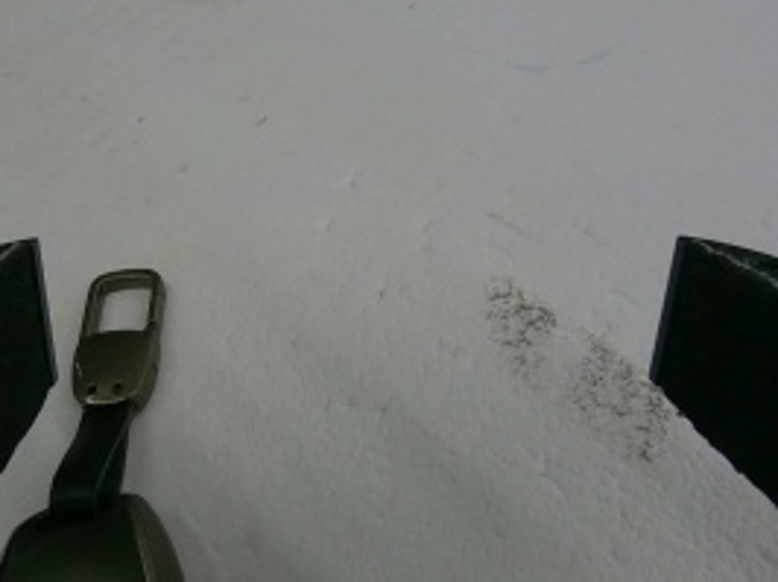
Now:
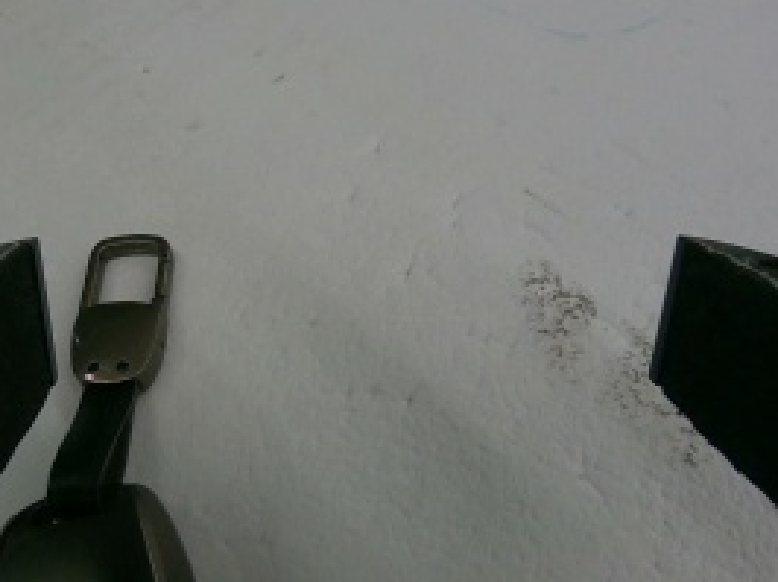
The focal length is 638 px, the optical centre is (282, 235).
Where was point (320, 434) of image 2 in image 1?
[300, 444]
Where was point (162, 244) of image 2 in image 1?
[154, 277]
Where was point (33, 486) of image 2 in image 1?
[36, 498]
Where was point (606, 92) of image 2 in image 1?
[565, 119]
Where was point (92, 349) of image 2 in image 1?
[90, 374]
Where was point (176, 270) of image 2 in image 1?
[168, 300]
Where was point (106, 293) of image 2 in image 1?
[104, 324]
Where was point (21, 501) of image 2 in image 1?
[25, 511]
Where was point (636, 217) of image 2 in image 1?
[593, 234]
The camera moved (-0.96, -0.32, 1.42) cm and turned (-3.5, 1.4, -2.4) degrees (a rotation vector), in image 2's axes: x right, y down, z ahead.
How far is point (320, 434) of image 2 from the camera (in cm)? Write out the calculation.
Same point in image 1: (300, 444)
Lens distortion: small
With the camera's turn undone = (300, 444) rotated by (3.5, -1.4, 2.4) degrees = (276, 402)
Parallax in x = 276 - 320 = -44 px
Pixels from centre = 276 - 282 = -6 px
Depth = (focal length × move right - pixels from centre × move ahead) / parallax = (638 × (-0.96) - (-6) × 1.42) / (-44) = (-612.48 - (-8.52)) / (-44) = -603.96 / (-44) = 13.7 cm
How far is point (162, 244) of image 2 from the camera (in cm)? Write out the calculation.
Same point in image 1: (154, 277)
Lens distortion: small
With the camera's turn undone = (154, 277) rotated by (3.5, -1.4, 2.4) degrees = (137, 232)
Parallax in x = 137 - 162 = -25 px
Pixels from centre = 137 - 282 = -145 px
Depth = (focal length × move right - pixels from centre × move ahead) / parallax = (638 × (-0.96) - (-145) × 1.42) / (-25) = (-612.48 - (-205.9)) / (-25) = -406.58 / (-25) = 16.3 cm
